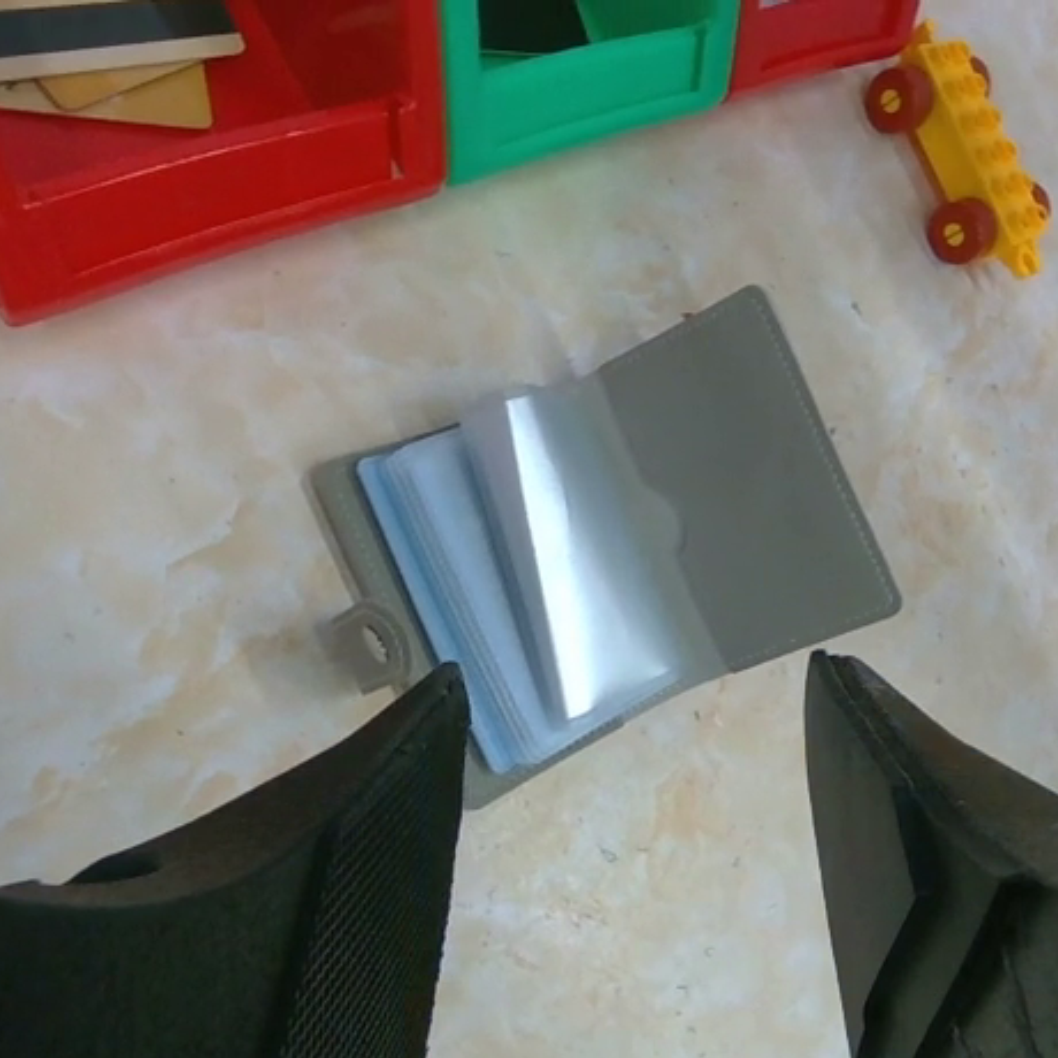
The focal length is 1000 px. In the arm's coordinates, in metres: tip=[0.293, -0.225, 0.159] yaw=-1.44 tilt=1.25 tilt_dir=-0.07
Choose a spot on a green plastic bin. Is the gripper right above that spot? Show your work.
Green plastic bin: at (530, 104)
Spot straight below the gripper: (380, 770)
Gap right in the image ≈ 0.013 m
Gap up in the image ≈ 0.187 m
Image right, in the arm's axes = (cos(yaw), sin(yaw)) = (cos(-1.44), sin(-1.44)) = (0.130, -0.991)
Image up, in the arm's axes = (-sin(yaw), cos(yaw)) = (0.991, 0.130)
Move = gap right × image right + gap up × image up = 0.013 × (0.130, -0.991) + 0.187 × (0.991, 0.130) = (0.187, 0.011) m
Goal = tip + move = (0.293, -0.225) + (0.187, 0.011) = (0.480, -0.214) m
Length of the move = √(0.187² + 0.011²) = 0.187 m
Lined up (within 0.02 m)? 0.187 ≥ 0.02, so no
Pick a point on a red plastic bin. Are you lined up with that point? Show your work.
Red plastic bin: at (102, 205)
Spot straight below the gripper: (380, 770)
Gap right in the image ≈ -0.087 m
Gap up in the image ≈ 0.114 m
Image right, in the arm's axes = (cos(yaw), sin(yaw)) = (cos(-1.44), sin(-1.44)) = (0.130, -0.991)
Image up, in the arm's axes = (-sin(yaw), cos(yaw)) = (0.991, 0.130)
Move = gap right × image right + gap up × image up = -0.087 × (0.130, -0.991) + 0.114 × (0.991, 0.130) = (0.102, 0.101) m
Goal = tip + move = (0.293, -0.225) + (0.102, 0.101) = (0.395, -0.124) m
Length of the move = √(0.102² + 0.101²) = 0.144 m
Lined up (within 0.02 m)? 0.144 ≥ 0.02, so no
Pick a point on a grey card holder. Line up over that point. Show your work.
Grey card holder: at (746, 518)
Spot straight below the gripper: (380, 770)
Gap right in the image ≈ 0.092 m
Gap up in the image ≈ 0.075 m
Image right, in the arm's axes = (cos(yaw), sin(yaw)) = (cos(-1.44), sin(-1.44)) = (0.130, -0.991)
Image up, in the arm's axes = (-sin(yaw), cos(yaw)) = (0.991, 0.130)
Move = gap right × image right + gap up × image up = 0.092 × (0.130, -0.991) + 0.075 × (0.991, 0.130) = (0.086, -0.081) m
Goal = tip + move = (0.293, -0.225) + (0.086, -0.081) = (0.379, -0.306) m
Length of the move = √(0.086² + (-0.081)²) = 0.118 m
Lined up before moving (within 0.02 m)? 0.118 ≥ 0.02, so no
